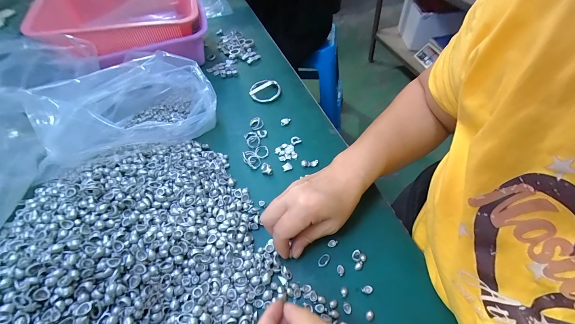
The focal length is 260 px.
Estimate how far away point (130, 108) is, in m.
0.34
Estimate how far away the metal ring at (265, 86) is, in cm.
49.3
